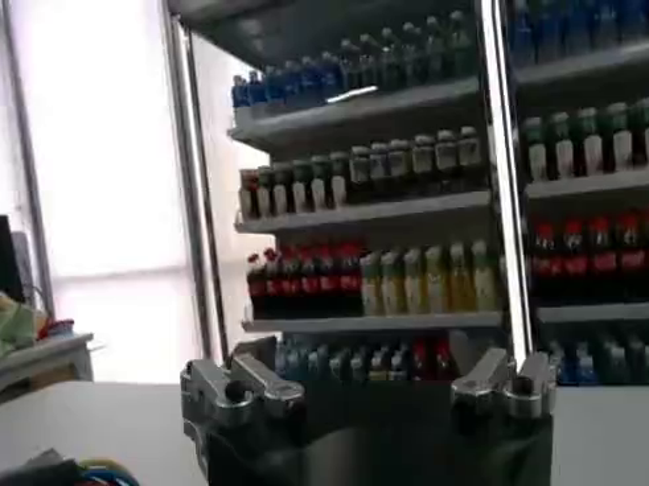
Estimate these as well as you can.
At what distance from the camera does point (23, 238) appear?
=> 9.9 ft.
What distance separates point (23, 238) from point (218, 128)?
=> 5.6 ft.
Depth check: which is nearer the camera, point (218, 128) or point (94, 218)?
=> Point (218, 128).
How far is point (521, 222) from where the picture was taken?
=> 3.7 ft.
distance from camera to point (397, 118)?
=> 4.9 ft.
